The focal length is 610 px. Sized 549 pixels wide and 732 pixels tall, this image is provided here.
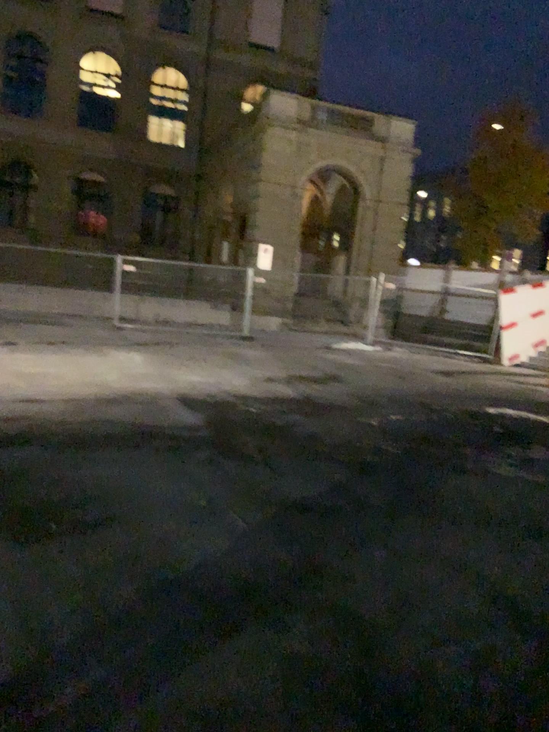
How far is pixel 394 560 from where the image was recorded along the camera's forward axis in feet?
11.6

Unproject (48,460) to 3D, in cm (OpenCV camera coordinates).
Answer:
(-177, 81, 482)

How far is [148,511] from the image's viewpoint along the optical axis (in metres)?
3.96

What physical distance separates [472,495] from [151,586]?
9.17ft

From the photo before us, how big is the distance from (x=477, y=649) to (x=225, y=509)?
1904 millimetres

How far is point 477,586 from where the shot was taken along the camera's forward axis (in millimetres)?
3291

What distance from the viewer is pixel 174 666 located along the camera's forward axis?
2.41 metres

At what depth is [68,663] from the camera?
7.81 ft

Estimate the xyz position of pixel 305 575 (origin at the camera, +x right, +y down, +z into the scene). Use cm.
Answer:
(17, 116, 328)

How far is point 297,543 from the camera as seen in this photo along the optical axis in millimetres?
3684

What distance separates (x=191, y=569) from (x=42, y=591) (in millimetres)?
742

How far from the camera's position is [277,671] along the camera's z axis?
243 centimetres

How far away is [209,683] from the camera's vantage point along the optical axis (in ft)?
7.64

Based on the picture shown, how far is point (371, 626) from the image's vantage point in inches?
111

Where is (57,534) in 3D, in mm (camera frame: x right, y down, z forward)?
(-1255, 1026, 3557)
